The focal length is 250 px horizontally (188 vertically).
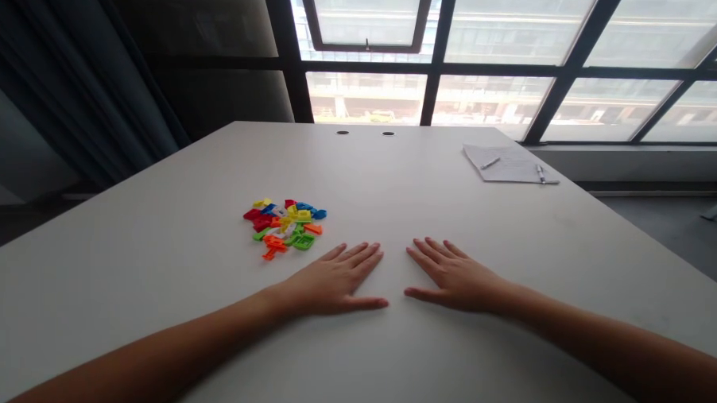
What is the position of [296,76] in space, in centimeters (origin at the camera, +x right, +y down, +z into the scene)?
(-36.4, -99.6, 149.8)

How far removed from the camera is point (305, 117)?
5.518ft

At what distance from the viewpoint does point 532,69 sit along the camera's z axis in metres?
1.411

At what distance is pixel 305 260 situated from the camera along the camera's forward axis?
44.7 cm

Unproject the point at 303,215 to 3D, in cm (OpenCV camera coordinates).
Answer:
(-11.2, 3.8, 53.6)

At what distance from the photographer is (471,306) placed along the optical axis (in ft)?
1.072

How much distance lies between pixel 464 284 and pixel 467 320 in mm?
58

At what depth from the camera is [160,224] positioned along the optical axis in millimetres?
782

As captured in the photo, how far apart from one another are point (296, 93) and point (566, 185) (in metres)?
1.586

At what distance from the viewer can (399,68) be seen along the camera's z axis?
141.2 cm

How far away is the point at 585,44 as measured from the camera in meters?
1.220

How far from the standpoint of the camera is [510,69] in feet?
4.742

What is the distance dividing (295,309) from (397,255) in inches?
7.75

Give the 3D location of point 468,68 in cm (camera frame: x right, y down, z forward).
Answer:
(67.6, -108.2, 143.0)

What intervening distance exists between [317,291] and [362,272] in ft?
0.261

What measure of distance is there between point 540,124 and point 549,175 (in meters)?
1.311

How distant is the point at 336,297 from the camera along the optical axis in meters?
0.346

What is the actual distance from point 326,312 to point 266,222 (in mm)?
272
